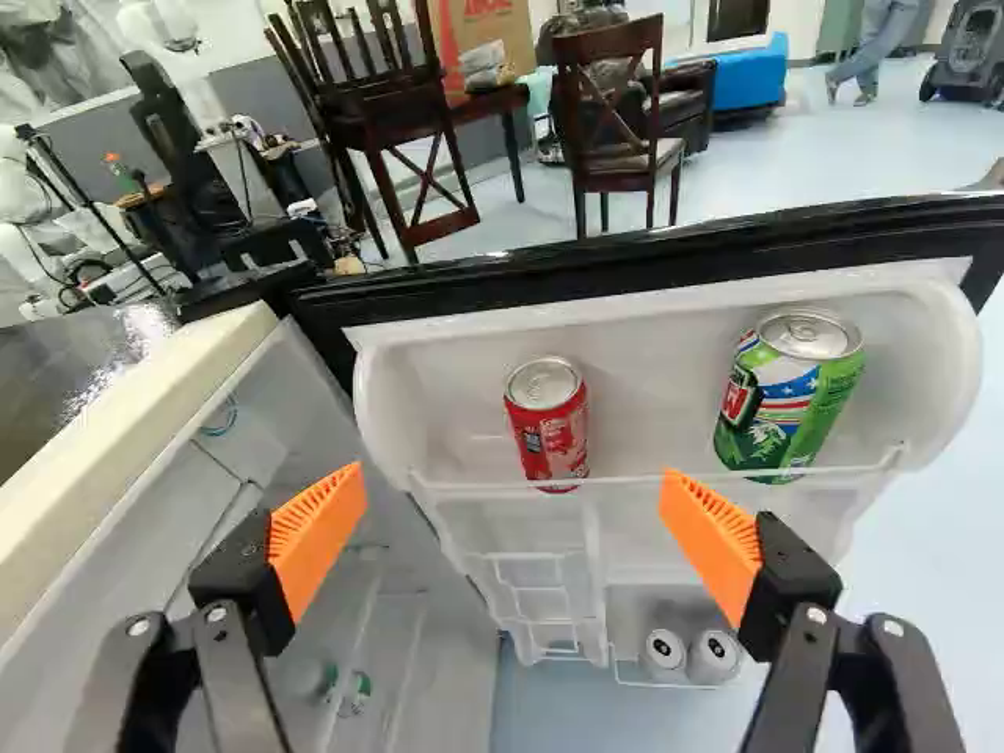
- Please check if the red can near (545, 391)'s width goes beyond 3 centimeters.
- Yes
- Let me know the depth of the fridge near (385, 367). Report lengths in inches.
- About 11.0 inches
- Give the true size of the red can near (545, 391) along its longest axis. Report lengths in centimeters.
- About 9.1 centimeters
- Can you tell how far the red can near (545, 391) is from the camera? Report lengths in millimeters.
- About 252 millimeters
